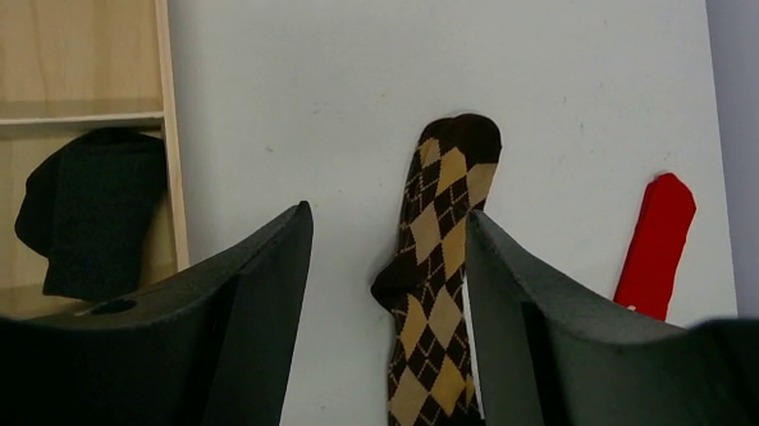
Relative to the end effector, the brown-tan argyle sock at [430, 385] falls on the right.
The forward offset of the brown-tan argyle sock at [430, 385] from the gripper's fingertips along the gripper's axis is 1.5 in.
